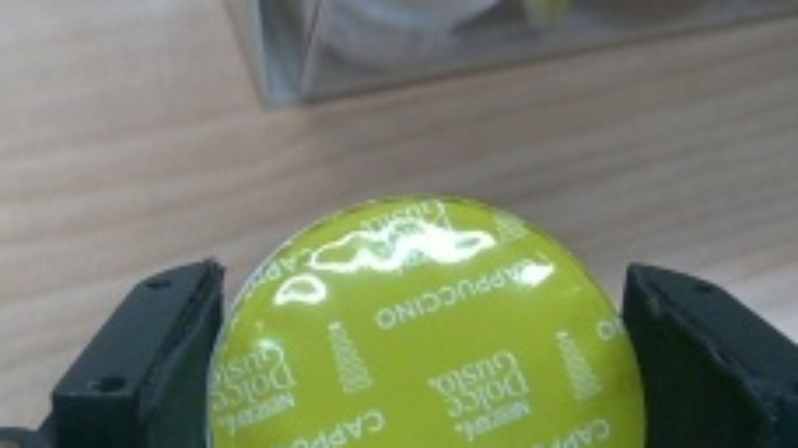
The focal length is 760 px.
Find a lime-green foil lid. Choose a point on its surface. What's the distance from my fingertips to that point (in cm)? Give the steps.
Where the fingertips would meet: at (408, 299), depth ~ 10.8 cm
Lime-green foil lid: at (428, 386), depth ~ 8.2 cm
Ahead = object depth - fingertip depth = 8.2 - 10.8 = -2.6 cm
Right of the fingertips ~ 0.1 cm
Down from the fingertips ~ 1.0 cm
Straight-line distance = sqrt(ahead**2 + right**2 + down**2) = sqrt((-2.6)**2 + 0.1**2 + 1.0**2) = 2.8 cm
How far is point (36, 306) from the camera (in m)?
0.155
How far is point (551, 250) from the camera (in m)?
0.088
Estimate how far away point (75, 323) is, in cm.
15.4
